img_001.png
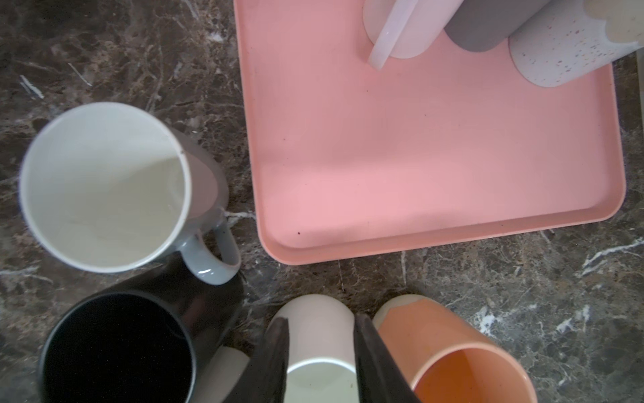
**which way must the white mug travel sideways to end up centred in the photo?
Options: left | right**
right

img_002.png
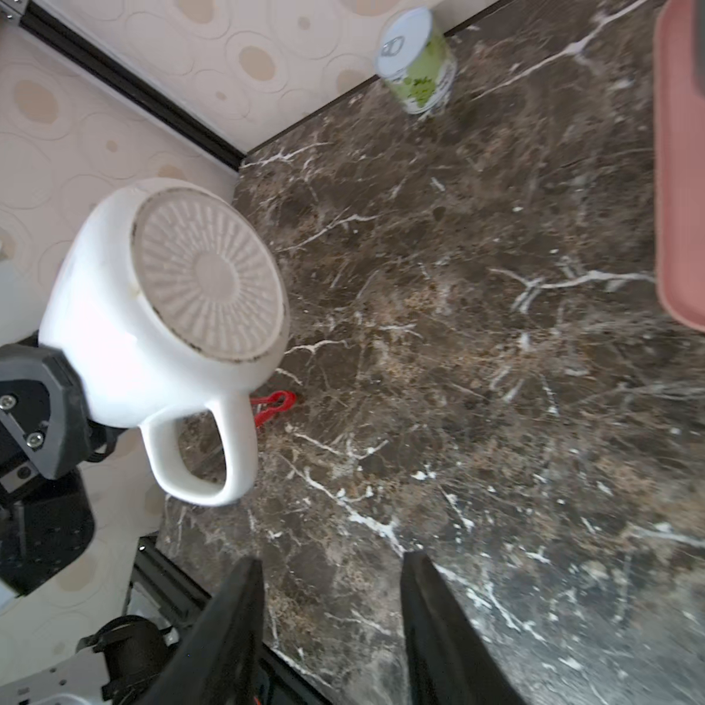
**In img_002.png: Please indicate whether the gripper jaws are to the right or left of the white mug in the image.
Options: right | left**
right

